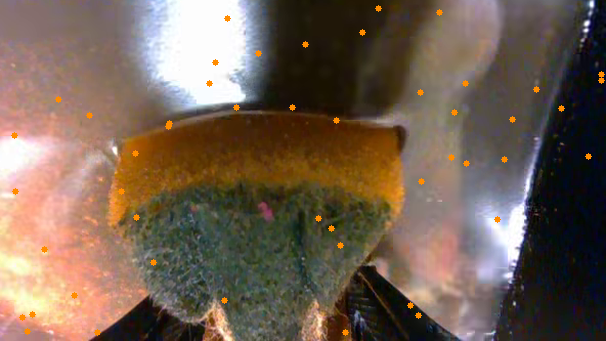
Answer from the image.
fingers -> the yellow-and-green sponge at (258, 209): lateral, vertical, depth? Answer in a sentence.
Reaching the yellow-and-green sponge at (258, 209) means the fingers travel 0.3 cm to the left, 3.8 cm up and 2.3 cm back.
